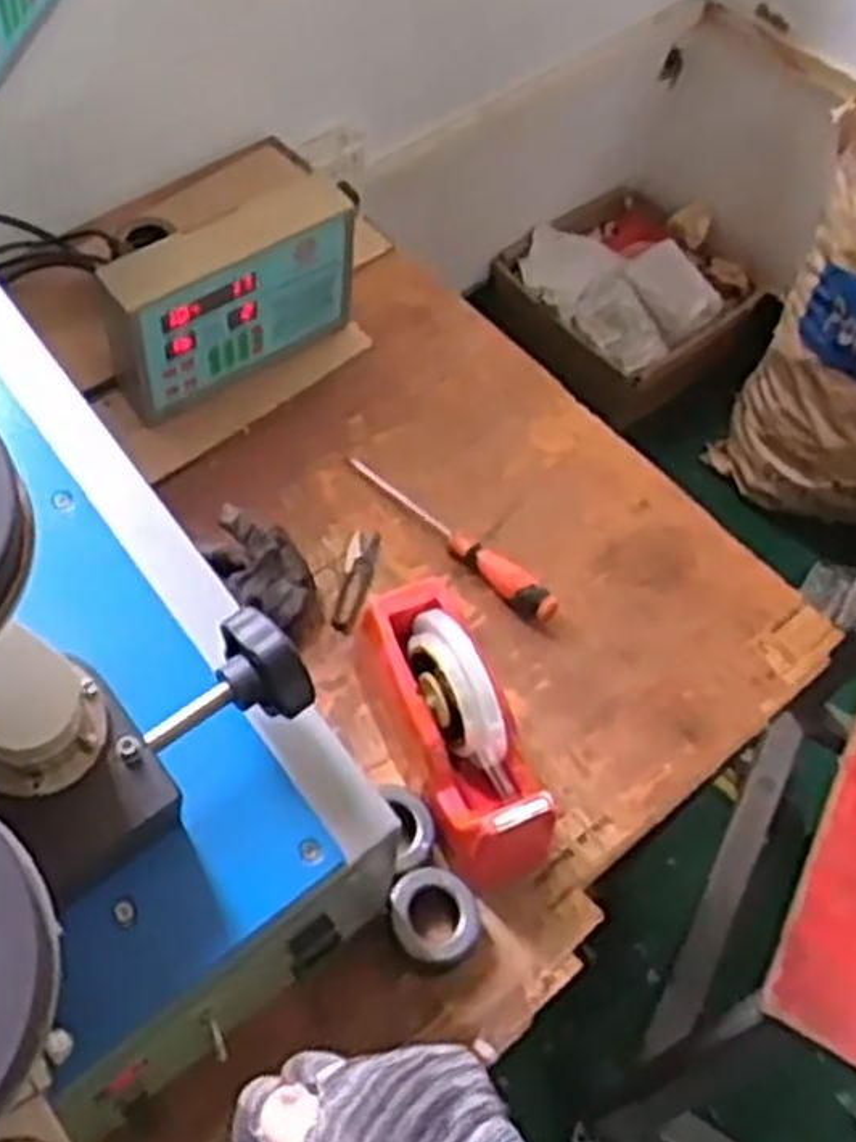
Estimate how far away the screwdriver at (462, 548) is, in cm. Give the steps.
Edge pixels: (351, 456), (543, 625)
Actual span across the view ≈ 21.8 cm
Apparent span = √((543 − 351)² + (625 − 456)²) = 256 px
Focal length ≈ 1120 px
Depth = focal length × actual span / apparent span = 1120 × 21.8 / 256 = 95.4 cm
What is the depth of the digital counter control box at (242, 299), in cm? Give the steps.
Edge pixels: (110, 351), (354, 242)
Actual span across the view ≈ 24.1 cm
Apparent span = √((354 − 110)² + (351 − 242)²) = 267 px
Depth = focal length × actual span / apparent span = 1120 × 24.1 / 267 = 101.1 cm
